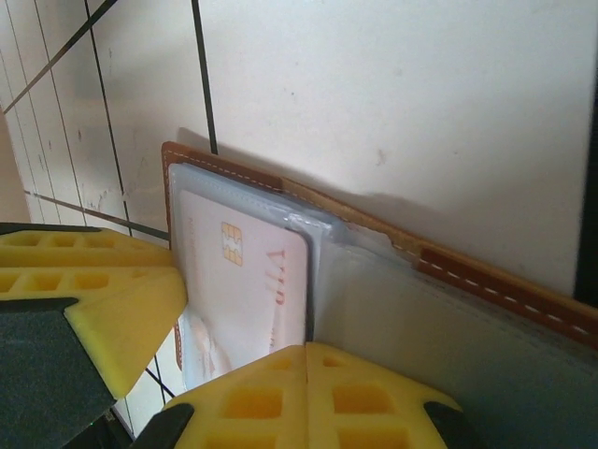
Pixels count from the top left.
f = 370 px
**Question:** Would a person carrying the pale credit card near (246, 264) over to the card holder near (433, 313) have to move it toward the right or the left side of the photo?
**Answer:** Right

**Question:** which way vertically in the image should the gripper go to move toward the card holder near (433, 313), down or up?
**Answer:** Up

